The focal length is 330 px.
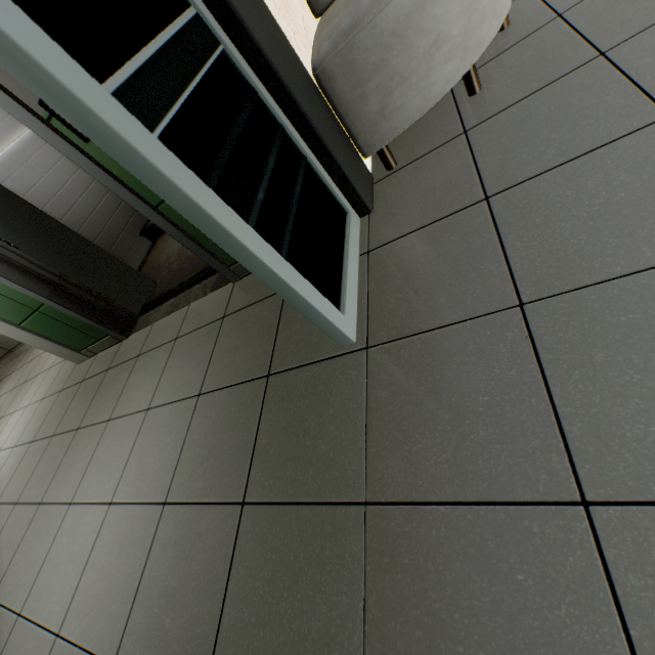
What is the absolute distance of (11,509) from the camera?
245 cm

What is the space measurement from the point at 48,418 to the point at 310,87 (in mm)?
3572

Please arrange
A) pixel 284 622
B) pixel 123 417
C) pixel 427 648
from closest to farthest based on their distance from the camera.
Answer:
pixel 427 648 < pixel 284 622 < pixel 123 417

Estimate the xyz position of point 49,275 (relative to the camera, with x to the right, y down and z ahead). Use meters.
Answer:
(-2.10, -0.39, 2.48)

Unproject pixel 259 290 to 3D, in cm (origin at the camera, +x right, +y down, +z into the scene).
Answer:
(-39, -22, 189)

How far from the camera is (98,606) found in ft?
4.39

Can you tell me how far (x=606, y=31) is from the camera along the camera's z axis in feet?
4.20

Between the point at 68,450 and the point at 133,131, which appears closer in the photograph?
the point at 133,131

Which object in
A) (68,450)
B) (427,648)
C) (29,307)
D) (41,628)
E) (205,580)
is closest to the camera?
(427,648)

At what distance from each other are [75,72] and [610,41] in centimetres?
177

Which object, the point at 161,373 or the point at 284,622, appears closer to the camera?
the point at 284,622

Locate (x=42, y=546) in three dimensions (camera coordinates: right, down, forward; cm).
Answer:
(-164, 125, 188)

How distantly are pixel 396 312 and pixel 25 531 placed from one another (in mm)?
2757

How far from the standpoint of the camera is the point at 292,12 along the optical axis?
1.53m

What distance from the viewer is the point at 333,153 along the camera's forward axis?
139 cm

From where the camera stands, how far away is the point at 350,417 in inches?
42.4

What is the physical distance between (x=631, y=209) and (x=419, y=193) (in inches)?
30.0

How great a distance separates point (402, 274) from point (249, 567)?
1.12m

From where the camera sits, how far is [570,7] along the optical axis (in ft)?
4.90

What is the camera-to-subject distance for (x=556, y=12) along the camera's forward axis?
5.05 feet

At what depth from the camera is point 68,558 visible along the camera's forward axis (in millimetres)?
1655

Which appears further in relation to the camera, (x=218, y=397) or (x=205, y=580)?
(x=218, y=397)

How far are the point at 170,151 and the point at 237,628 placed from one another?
128 cm
